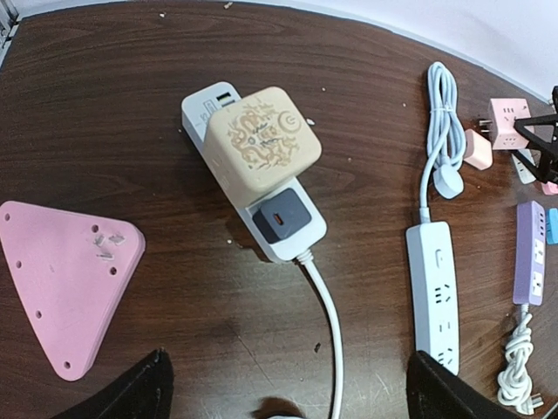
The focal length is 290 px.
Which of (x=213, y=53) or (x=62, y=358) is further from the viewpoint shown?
(x=213, y=53)

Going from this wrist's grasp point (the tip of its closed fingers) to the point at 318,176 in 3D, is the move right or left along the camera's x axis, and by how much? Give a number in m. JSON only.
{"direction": "right", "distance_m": 0.029}

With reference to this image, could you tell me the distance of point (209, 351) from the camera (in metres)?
0.220

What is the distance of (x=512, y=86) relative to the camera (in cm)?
44.9

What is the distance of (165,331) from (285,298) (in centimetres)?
10.6

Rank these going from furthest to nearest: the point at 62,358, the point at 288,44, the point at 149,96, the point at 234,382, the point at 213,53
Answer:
1. the point at 288,44
2. the point at 213,53
3. the point at 149,96
4. the point at 234,382
5. the point at 62,358

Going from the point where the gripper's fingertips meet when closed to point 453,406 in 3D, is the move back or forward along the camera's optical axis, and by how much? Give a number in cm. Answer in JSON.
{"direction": "back", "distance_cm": 3.4}

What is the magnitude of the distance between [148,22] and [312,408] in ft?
1.427

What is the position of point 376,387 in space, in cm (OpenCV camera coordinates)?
(9.1, 17.1, 25.4)

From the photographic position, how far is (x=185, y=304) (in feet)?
0.729

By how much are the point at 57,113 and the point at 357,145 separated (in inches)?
12.17

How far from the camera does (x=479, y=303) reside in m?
0.312

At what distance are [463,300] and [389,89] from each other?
276 mm

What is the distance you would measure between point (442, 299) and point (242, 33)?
1.170ft

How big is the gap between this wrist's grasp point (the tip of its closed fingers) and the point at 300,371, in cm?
16.8

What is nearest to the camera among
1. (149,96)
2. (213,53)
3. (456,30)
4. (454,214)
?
(149,96)

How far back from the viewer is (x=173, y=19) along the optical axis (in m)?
0.263

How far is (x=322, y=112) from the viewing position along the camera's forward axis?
290 mm

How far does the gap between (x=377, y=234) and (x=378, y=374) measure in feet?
0.469

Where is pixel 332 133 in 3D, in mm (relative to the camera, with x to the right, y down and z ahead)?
(47, -86, 289)

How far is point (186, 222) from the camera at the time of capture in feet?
0.768

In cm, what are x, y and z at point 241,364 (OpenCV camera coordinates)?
(-3.8, 12.4, 22.5)

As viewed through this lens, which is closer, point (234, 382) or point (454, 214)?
point (234, 382)

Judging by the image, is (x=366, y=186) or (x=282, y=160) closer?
(x=282, y=160)

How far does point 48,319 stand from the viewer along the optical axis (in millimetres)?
161

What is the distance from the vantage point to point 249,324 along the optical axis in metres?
0.234

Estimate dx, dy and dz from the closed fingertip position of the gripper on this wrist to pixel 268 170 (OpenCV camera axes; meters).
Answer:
(-0.011, -0.080, 0.071)
